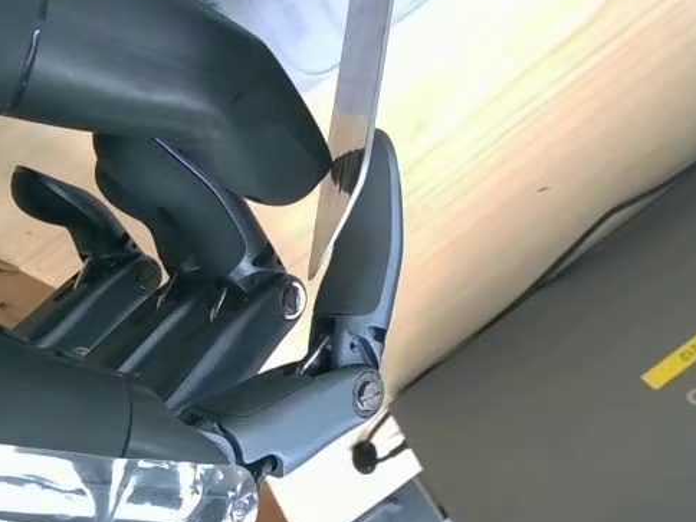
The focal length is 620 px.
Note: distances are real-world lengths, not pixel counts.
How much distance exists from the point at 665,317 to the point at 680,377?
0.134ft

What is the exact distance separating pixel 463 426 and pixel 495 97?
219 millimetres

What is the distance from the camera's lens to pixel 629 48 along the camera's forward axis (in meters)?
0.308

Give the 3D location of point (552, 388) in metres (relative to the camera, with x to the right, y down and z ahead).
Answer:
(0.126, 0.079, 0.385)

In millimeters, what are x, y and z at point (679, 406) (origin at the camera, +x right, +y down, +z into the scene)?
(179, 78, 339)

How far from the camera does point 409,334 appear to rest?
0.400 meters

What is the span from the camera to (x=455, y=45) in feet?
0.831

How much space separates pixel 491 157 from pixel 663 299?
156mm

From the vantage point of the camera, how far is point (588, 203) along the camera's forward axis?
0.394 metres

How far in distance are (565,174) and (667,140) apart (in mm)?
82

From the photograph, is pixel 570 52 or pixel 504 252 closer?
pixel 570 52

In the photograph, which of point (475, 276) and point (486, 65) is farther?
point (475, 276)

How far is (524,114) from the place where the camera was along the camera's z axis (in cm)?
30.3

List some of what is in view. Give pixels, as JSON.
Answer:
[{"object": "id card", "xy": [360, 68]}]

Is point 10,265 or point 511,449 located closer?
point 10,265

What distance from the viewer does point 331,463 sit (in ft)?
1.638

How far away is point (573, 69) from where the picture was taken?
29.8 cm

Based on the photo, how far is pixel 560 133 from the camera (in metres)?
0.328
